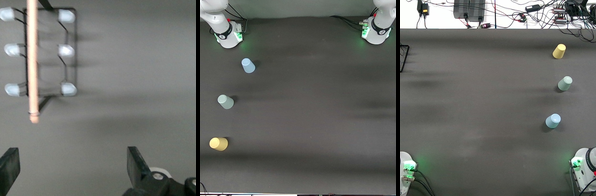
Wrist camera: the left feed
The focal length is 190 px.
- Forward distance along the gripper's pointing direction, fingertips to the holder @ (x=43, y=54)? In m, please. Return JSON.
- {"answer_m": 0.339}
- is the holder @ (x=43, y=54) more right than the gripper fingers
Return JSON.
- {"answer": false}
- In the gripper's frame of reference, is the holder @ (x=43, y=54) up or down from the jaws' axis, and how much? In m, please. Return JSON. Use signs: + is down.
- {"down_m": -0.127}
